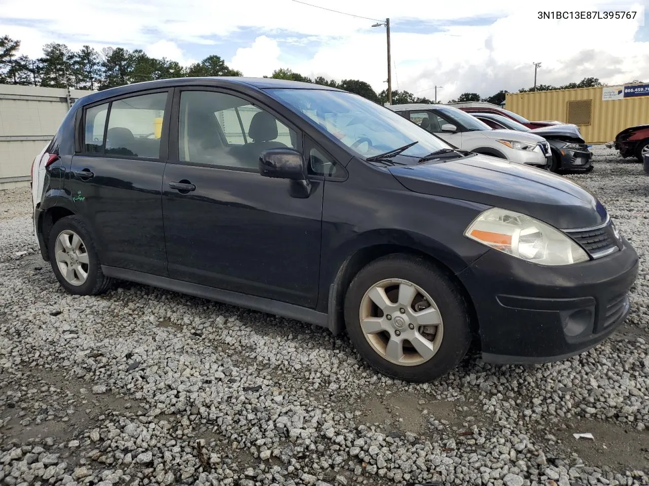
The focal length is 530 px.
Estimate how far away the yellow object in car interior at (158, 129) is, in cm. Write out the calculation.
Edge pixels: (158, 117), (156, 138)
True size ~ 15.5 cm
Size in the image = sqrt((158 - 156)**2 + (138 - 117)**2) = 21 px
Distance = focal length * true size / size in the image = 530 * 15.5 / 21 = 391.2 cm
